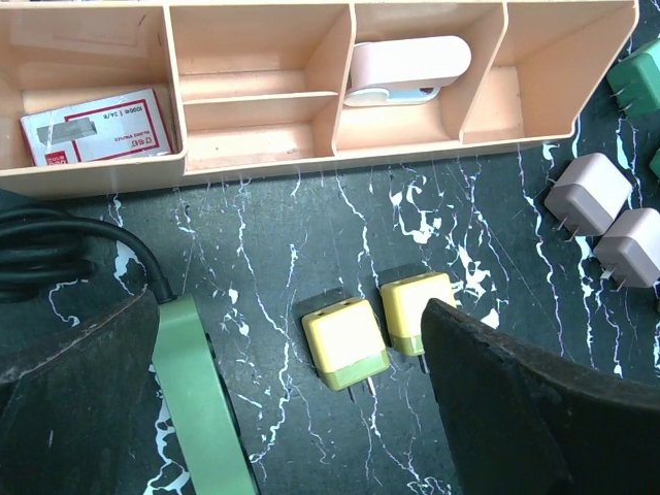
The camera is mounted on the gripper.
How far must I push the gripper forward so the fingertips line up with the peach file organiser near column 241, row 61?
16 centimeters
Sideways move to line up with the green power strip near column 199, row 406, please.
Left by 4 centimeters
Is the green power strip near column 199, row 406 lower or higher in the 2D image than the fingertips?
Lower
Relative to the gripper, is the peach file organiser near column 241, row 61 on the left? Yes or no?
Yes
